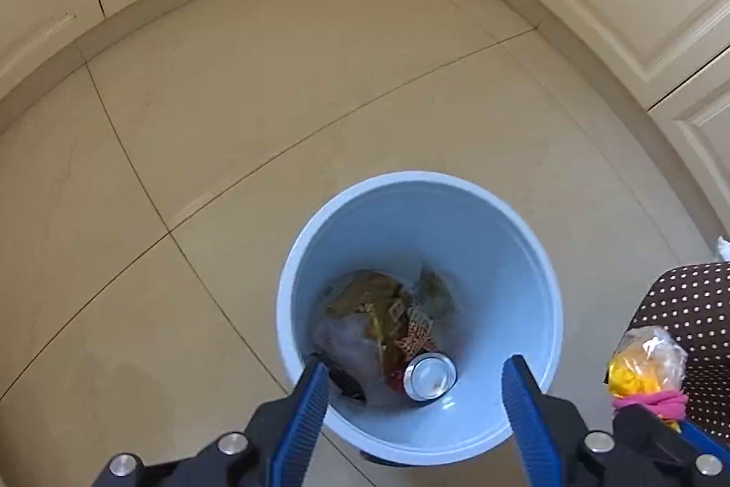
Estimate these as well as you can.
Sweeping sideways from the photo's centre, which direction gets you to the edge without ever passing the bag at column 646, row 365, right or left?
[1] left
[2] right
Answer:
1
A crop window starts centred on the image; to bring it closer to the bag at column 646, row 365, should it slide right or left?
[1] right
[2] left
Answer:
1
